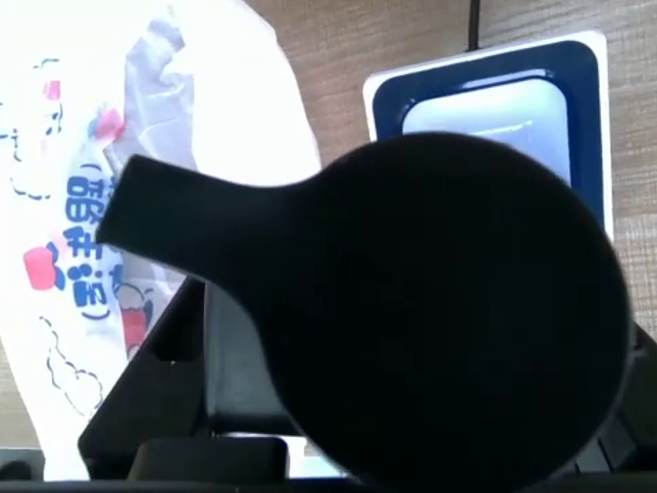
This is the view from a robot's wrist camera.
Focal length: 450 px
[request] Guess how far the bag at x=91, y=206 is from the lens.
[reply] About 297 millimetres.
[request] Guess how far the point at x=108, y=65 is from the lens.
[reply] About 279 millimetres.
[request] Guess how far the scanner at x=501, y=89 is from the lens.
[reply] About 167 millimetres.
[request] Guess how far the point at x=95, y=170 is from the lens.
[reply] About 299 millimetres.
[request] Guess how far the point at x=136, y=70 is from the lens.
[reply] About 283 millimetres.
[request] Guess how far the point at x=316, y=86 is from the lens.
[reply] About 253 millimetres.
